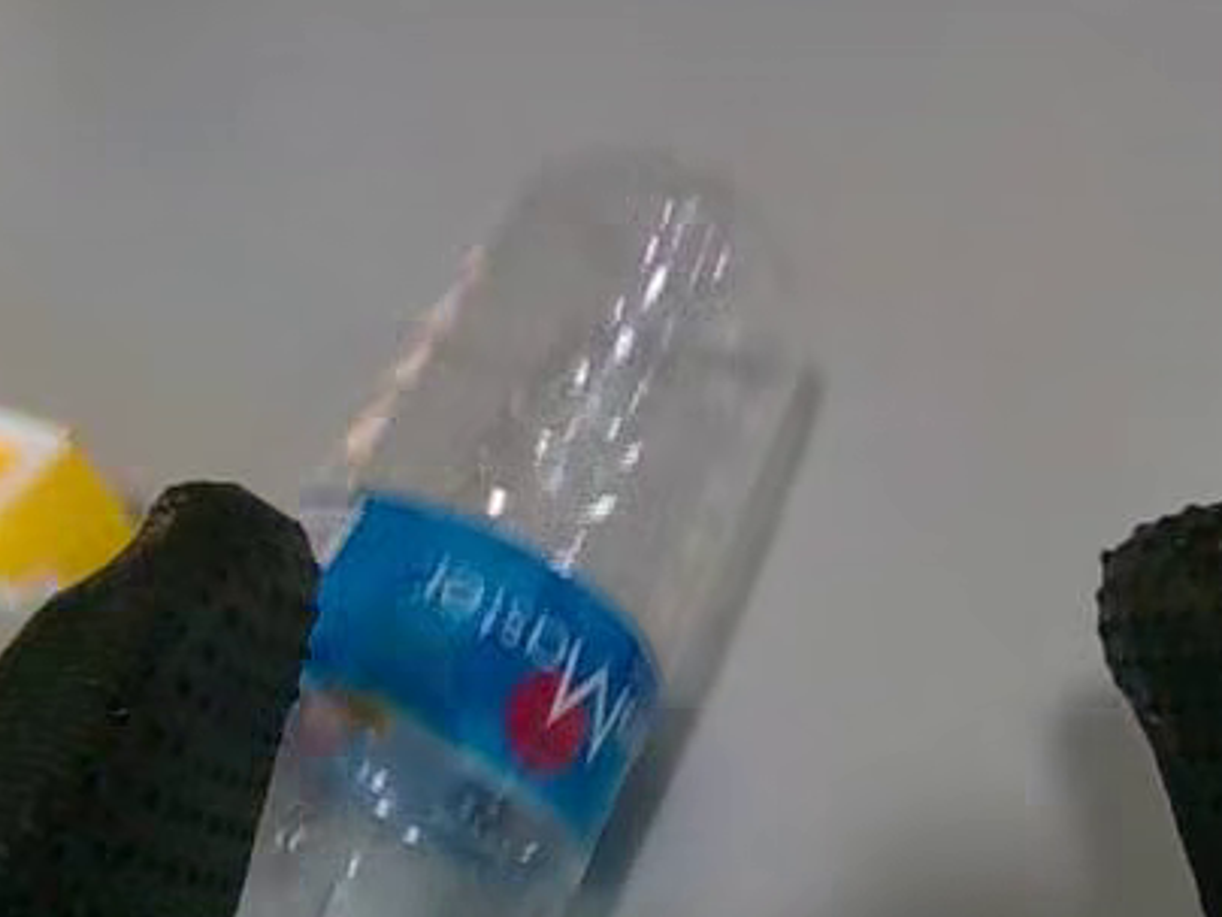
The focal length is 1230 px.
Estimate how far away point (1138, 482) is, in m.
0.16
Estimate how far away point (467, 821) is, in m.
0.13
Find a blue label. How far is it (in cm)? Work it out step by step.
Pixel: (446, 618)
Endpoints: (442, 733), (543, 560)
Size in pixels = √((543 − 442)² + (733 − 560)²) = 200 px
Actual size ≈ 2.1 cm
Depth = focal length × actual size ÷ size in pixels = 1230 × 2.1 ÷ 200 = 12.9 cm
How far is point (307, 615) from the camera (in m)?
0.10
